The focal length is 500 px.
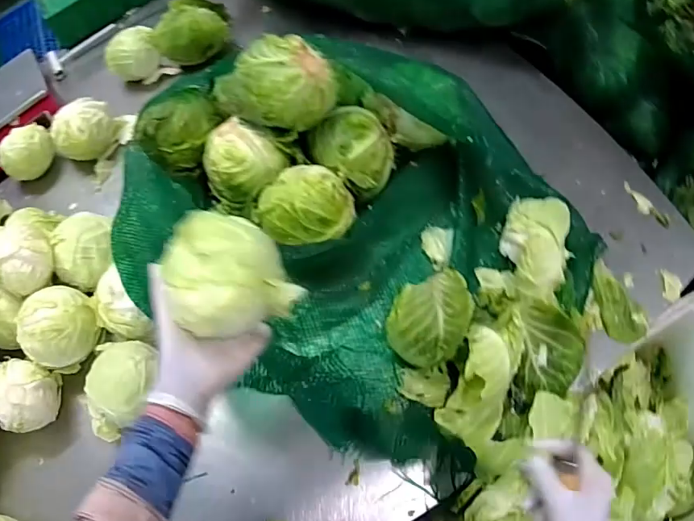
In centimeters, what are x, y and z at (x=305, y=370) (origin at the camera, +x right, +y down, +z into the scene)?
(-4.6, 12.5, 55.5)

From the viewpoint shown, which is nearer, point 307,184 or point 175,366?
point 175,366

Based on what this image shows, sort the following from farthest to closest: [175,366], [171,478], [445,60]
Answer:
[445,60] → [175,366] → [171,478]

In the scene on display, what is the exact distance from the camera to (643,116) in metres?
0.901

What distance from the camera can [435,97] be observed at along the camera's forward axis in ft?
2.326

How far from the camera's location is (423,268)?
742 millimetres

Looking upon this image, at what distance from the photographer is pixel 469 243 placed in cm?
73.0

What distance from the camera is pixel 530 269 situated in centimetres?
66.9

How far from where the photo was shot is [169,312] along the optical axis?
1.439 ft

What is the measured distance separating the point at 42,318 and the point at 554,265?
0.728m

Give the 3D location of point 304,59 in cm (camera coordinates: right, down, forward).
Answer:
(-5.0, -27.4, 63.5)

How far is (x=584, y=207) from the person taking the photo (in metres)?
0.779

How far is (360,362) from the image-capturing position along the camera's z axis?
0.673 meters

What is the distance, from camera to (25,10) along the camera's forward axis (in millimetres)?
2385

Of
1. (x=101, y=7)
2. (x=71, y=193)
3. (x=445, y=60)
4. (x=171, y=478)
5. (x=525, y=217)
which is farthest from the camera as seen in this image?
(x=101, y=7)

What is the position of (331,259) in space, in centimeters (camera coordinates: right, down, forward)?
(-2.4, -0.2, 75.3)

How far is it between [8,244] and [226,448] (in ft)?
1.435

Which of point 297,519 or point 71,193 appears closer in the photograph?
point 297,519

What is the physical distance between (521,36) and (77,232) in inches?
39.12

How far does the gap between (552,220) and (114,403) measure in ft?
2.167

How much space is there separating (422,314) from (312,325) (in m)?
0.159

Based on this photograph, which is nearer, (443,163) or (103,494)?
(103,494)

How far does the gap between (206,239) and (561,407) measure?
19.90 inches
